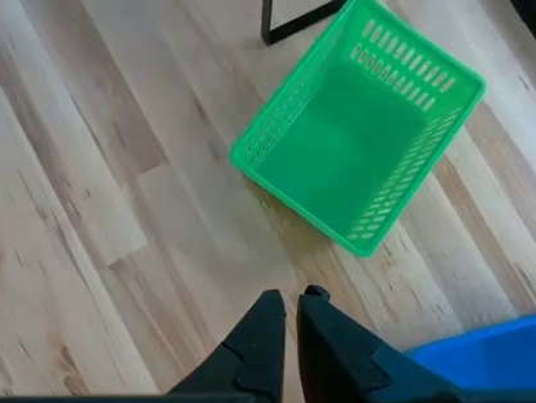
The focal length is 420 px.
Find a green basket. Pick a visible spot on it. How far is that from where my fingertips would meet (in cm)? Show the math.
Where the fingertips would meet: pixel (294, 307), depth ≈ 10.9 cm
Green basket: pixel (344, 141), depth ≈ 33.7 cm
Ahead = object depth - fingertip depth = 33.7 - 10.9 = 22.8 cm
Right of the fingertips ≈ 6.2 cm
Down from the fingertips ≈ -9.4 cm
Total distance = √(ahead² + right² + down²) = √(22.8² + 6.2² + (-9.4)²) = 25.4 cm
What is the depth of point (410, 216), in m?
0.33
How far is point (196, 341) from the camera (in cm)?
31.2
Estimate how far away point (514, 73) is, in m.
0.35
